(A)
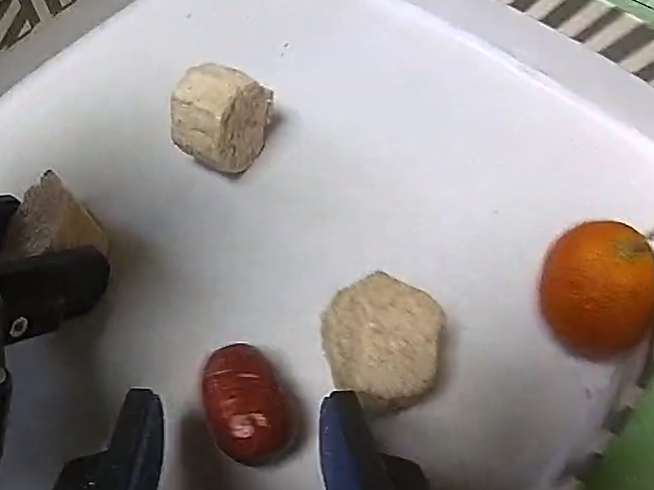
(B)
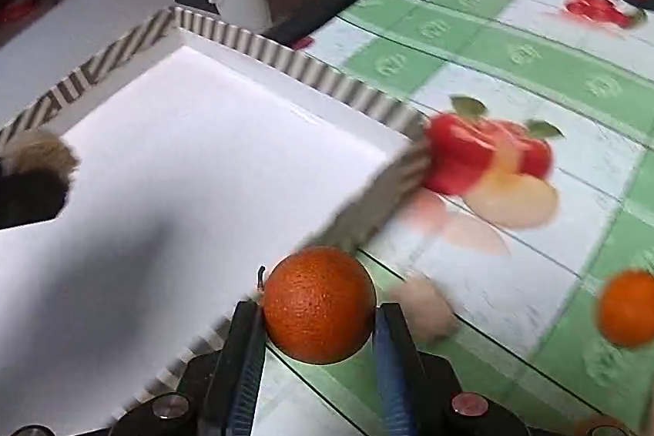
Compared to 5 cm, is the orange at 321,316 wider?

no

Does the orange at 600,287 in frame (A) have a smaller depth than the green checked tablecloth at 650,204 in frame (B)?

yes

